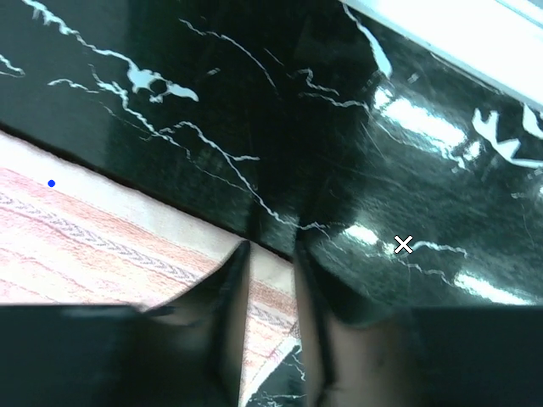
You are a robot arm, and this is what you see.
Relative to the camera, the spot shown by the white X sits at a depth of 14 cm.
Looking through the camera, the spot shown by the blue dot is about 15 cm away.
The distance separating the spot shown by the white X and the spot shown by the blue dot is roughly 16 cm.
